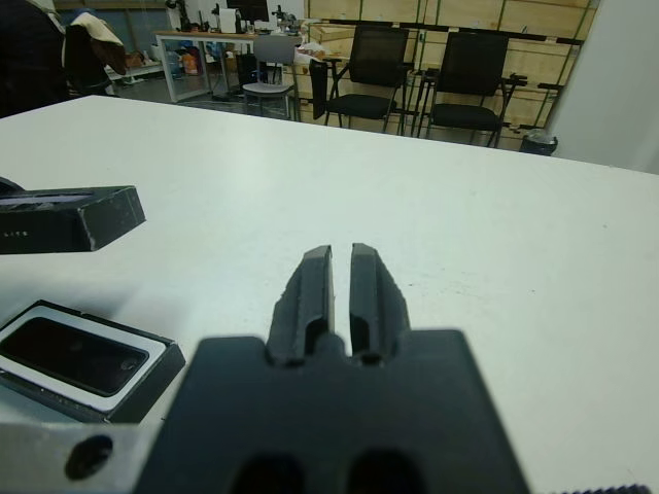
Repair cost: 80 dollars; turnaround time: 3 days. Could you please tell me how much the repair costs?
The repair costs 80 dollars.
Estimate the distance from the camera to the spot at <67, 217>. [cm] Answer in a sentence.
The distance from the camera to the spot at <67, 217> comes out to 13.5 cm.
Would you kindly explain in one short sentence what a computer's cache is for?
A cache keeps frequently used data close at hand so it can be accessed faster.
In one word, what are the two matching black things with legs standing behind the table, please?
Chairs
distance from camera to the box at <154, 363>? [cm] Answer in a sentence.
Along the camera's viewing axis, the box at <154, 363> is 16.4 cm out.
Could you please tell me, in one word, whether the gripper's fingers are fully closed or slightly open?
Open
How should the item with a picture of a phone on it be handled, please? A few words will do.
Grip gently by its sides
